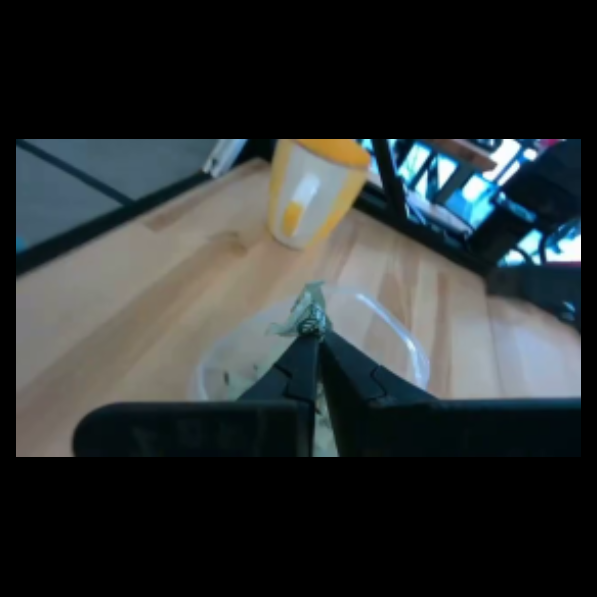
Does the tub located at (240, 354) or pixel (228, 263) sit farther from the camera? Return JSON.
{"estimate": "pixel (228, 263)"}
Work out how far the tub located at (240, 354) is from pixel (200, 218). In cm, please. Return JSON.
{"estimate_cm": 16}
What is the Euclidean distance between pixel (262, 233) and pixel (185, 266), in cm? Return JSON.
{"estimate_cm": 10}
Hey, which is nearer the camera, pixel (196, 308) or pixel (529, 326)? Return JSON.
{"estimate": "pixel (196, 308)"}
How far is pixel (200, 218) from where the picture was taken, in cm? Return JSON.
{"estimate_cm": 29}
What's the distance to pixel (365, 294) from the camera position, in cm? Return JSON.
{"estimate_cm": 30}
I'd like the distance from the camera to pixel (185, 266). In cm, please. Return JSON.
{"estimate_cm": 24}
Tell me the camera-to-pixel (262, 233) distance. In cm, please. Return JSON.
{"estimate_cm": 31}
